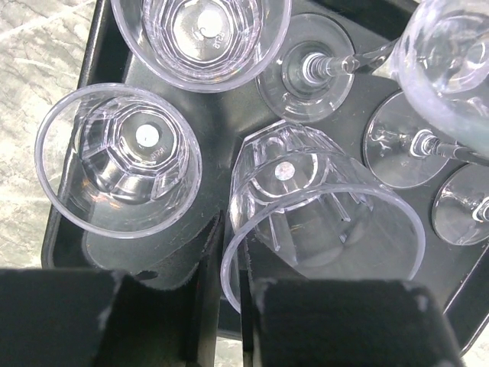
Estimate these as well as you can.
[request] Is the short faceted tumbler near <119, 160> more than 2.8 cm in width? (Y/N)
[reply] Y
